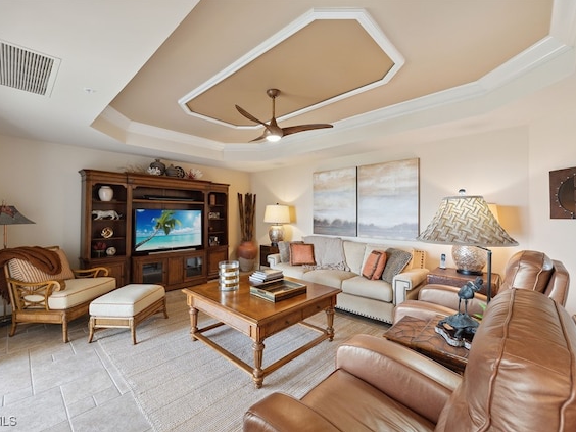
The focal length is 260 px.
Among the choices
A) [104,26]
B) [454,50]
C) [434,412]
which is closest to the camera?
[434,412]

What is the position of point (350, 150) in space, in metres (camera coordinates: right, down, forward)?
(0.93, -0.99, 4.04)

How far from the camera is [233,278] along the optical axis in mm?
2561

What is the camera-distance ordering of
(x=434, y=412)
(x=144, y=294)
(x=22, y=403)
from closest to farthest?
(x=434, y=412), (x=22, y=403), (x=144, y=294)

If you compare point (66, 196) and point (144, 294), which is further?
point (66, 196)

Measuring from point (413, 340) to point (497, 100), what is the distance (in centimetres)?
241

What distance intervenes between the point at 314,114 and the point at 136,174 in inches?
111

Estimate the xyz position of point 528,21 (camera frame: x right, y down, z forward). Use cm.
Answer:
(162, -131, 187)

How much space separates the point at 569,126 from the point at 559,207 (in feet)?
2.57

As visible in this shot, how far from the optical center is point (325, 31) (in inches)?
75.1

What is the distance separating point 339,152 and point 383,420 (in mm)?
3561

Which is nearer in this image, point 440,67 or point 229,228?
point 440,67

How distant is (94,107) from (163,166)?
196 cm

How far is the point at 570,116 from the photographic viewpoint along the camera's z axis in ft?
8.72

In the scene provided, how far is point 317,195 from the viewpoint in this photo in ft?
15.7

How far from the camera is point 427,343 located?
156 centimetres

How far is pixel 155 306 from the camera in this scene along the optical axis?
2.87 meters

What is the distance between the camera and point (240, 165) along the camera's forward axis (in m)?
5.24

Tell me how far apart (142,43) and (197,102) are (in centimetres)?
150

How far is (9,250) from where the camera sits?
8.49ft

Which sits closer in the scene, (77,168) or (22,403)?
(22,403)

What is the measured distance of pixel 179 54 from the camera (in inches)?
82.6

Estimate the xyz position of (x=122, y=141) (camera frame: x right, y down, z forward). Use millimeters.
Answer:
(-2338, -1046, 3543)
